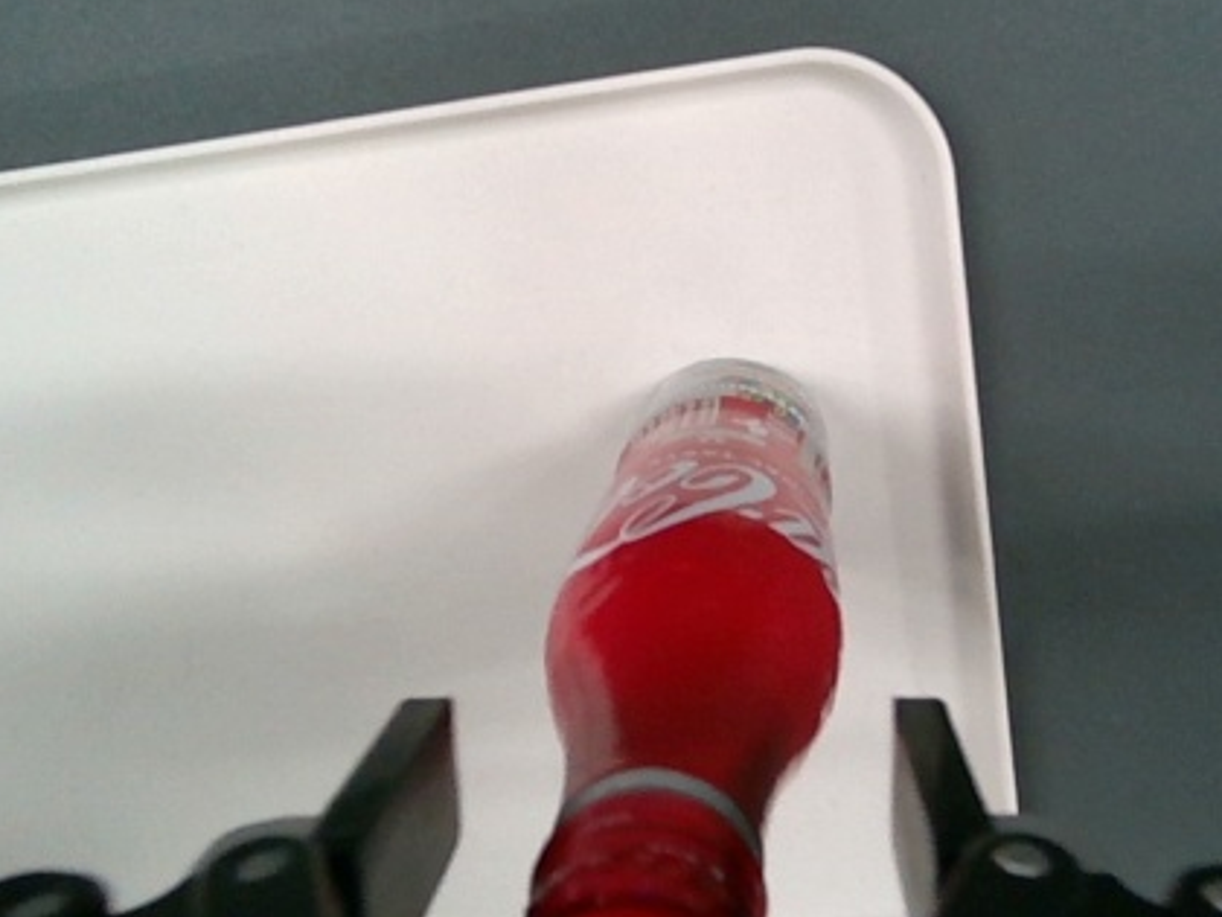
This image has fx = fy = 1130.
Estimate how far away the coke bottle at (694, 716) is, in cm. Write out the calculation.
Actual size: about 3.6 cm
Edges: (551, 703), (818, 729)
Apparent size = sqrt((818 - 551)^2 + (729 - 703)^2) = 268 px
Depth = focal length * actual size / apparent size = 1130 * 3.6 / 268 = 15.2 cm
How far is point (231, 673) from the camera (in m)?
0.312
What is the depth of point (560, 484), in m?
0.298
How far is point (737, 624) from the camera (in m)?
0.153
